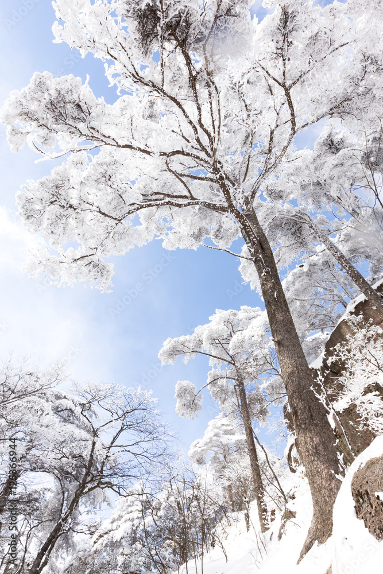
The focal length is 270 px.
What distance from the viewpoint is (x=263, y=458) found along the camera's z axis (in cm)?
1773

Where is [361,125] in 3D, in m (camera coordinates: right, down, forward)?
(3.35, -3.18, 5.38)

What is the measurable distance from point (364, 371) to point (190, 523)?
3555 mm

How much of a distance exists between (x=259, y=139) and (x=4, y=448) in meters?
10.3

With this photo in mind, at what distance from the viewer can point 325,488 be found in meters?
3.14

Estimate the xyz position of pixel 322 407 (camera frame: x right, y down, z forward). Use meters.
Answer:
(1.90, 1.75, 3.95)

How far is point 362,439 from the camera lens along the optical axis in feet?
16.0

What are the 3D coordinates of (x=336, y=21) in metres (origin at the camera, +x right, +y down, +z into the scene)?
(2.34, -4.29, 4.40)

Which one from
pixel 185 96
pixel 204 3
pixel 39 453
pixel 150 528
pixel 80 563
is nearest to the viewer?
pixel 204 3

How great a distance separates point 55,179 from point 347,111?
5649 mm

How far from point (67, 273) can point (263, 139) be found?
4996 millimetres

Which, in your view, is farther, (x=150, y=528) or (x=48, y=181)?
(x=150, y=528)

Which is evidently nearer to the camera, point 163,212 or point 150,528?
point 163,212

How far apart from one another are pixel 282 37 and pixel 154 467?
35.9 ft

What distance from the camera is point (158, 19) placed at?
3934 mm

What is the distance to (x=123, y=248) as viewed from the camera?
6422mm

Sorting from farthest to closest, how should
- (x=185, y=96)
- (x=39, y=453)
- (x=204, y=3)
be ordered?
(x=39, y=453), (x=185, y=96), (x=204, y=3)

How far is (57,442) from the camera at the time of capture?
833 cm

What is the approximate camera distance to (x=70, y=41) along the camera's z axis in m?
3.93

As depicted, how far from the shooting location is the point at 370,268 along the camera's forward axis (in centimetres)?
1180

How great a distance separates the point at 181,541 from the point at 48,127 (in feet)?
22.8

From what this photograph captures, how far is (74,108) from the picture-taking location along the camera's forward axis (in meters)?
4.41

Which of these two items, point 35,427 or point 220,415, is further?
point 220,415
